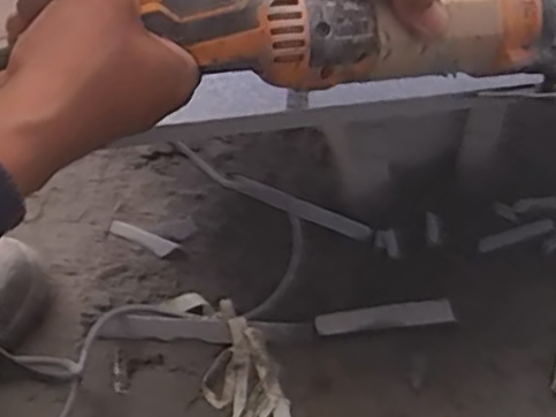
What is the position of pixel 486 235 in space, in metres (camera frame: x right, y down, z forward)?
(0.201, 0.026, 0.677)

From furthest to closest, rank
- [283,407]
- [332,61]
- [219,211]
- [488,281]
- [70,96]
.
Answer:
1. [219,211]
2. [488,281]
3. [283,407]
4. [332,61]
5. [70,96]

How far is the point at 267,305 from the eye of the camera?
2.025 feet

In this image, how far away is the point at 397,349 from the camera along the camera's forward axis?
0.605 m

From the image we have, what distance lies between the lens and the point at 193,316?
0.637 meters

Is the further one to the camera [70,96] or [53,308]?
[53,308]

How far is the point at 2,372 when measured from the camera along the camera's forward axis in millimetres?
605

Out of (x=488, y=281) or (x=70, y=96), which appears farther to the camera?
(x=488, y=281)

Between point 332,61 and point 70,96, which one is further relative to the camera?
point 332,61

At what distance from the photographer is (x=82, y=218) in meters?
0.727

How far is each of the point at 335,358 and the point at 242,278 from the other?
0.395 feet

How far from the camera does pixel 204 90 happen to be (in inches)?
20.58

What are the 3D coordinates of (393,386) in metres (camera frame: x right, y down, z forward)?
(0.096, 0.149, 0.589)

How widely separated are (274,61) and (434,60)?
10.3 cm

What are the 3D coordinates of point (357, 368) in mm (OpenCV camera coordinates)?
(68, 136, 602)

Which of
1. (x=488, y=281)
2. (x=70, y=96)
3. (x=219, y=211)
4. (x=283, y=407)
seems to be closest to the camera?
(x=70, y=96)

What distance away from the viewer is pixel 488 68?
45.9cm

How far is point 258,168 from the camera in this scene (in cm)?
76.2

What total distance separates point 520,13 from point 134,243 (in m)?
0.422

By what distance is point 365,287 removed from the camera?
0.649m

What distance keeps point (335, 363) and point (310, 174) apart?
222 millimetres

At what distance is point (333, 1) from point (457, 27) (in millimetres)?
80

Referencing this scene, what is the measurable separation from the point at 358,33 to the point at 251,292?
31.8 centimetres
